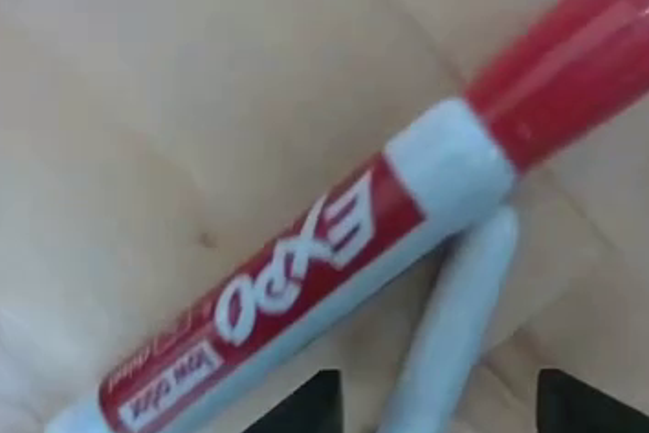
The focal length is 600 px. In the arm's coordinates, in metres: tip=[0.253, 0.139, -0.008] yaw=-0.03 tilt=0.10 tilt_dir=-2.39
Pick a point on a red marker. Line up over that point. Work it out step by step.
Red marker: pixel (578, 66)
Going straight down, the gripper lands at: (440, 388)
Error right in the image ≈ 0.016 m
Error up in the image ≈ 0.056 m
Image right, in the arm's axes = (cos(yaw), sin(yaw)) = (cos(-0.03), sin(-0.03)) = (1.000, -0.030)
Image up, in the arm's axes = (-sin(yaw), cos(yaw)) = (0.030, 1.000)
Move = error right × image right + error up × image up = 0.016 × (1.000, -0.030) + 0.056 × (0.030, 1.000) = (0.018, 0.056) m
New position = tip + move = (0.253, 0.139) + (0.018, 0.056) = (0.271, 0.195) m
Length of the move = √(0.018² + 0.056²) = 0.059 m
Already lined up (within 0.02 m)? 0.059 ≥ 0.02, so no
